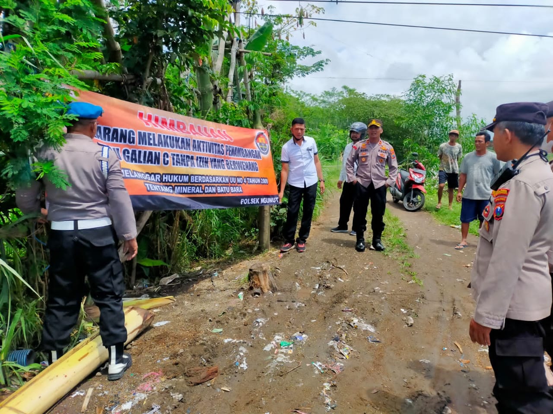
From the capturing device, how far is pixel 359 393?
2299mm

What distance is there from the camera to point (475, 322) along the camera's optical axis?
159 centimetres

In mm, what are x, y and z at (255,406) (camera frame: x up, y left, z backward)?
(-1250, 131, -2170)

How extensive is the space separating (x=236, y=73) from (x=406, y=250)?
5915 mm

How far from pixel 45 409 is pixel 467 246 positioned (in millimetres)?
5723

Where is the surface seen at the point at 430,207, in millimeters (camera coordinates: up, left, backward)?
(-16, -3781, -8523)

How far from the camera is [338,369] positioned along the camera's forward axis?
8.35ft

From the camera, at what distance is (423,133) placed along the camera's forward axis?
41.8 feet

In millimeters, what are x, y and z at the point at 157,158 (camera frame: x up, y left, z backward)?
(474, 1157, -3377)

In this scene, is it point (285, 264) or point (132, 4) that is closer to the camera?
point (132, 4)

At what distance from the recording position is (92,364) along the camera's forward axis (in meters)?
2.39

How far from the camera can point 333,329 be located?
308 centimetres

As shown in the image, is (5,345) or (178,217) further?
(178,217)

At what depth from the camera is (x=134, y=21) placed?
11.3ft

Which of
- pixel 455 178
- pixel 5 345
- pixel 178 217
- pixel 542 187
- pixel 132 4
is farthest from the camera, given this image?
pixel 455 178

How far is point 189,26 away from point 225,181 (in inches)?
66.4

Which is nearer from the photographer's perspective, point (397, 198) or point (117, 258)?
point (117, 258)

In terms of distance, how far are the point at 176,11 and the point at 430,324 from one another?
154 inches

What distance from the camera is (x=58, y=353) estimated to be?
2.40m

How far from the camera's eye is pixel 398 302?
361 centimetres

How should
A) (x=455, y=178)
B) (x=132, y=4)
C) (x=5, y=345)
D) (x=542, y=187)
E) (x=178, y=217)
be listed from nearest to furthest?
(x=542, y=187) < (x=5, y=345) < (x=132, y=4) < (x=178, y=217) < (x=455, y=178)

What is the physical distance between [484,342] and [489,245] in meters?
0.45

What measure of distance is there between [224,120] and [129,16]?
1731mm
